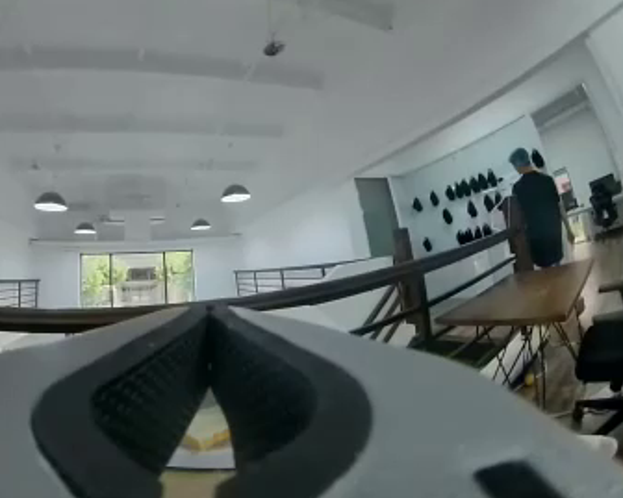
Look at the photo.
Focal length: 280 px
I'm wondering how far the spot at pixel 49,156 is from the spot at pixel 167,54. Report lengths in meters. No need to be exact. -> 3.25 meters
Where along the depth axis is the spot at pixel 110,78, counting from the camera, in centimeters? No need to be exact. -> 239 centimeters
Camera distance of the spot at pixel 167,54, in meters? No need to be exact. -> 2.43 meters
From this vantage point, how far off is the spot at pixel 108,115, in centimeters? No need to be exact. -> 304 centimeters
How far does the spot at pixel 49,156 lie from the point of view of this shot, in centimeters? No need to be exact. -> 331 centimeters
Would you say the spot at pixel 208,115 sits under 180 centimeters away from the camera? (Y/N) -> N
